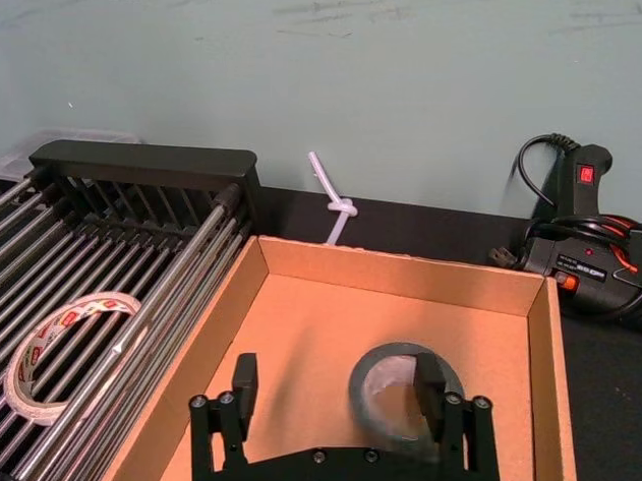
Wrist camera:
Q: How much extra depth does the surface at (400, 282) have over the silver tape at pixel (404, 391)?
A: The surface at (400, 282) sits 0.043 m further back.
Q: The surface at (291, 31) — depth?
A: 0.304 m from the camera.
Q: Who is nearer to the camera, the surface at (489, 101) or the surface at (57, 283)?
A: The surface at (489, 101).
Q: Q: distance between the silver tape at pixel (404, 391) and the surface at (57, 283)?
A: About 0.298 m, straight-line.
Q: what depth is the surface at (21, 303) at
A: I'd estimate 0.330 m.
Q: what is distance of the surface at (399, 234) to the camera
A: It's 0.346 m away.
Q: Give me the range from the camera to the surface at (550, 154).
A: I'd estimate 0.302 m.
